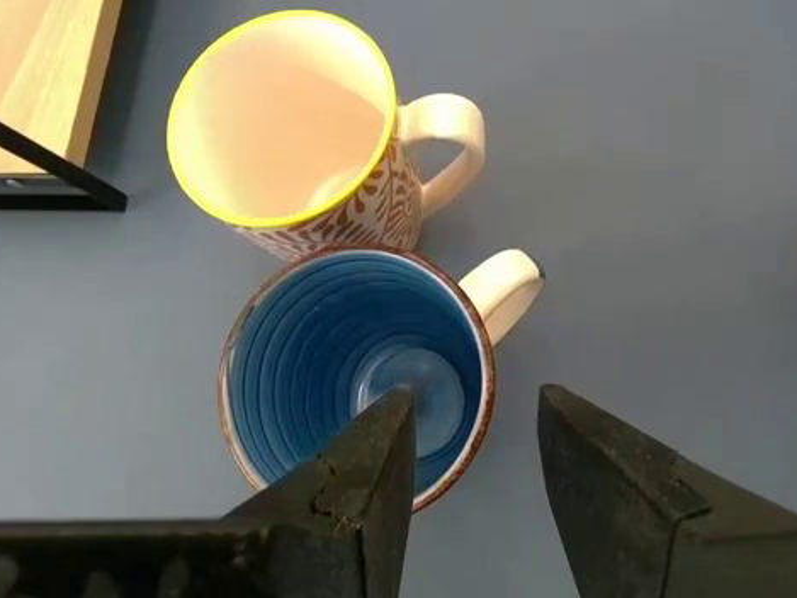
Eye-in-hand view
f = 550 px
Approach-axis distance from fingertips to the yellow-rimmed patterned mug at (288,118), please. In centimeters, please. About 14.3 cm.
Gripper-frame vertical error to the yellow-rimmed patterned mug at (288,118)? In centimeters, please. Up: 5.3 cm.
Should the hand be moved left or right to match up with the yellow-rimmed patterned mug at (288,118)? Left.
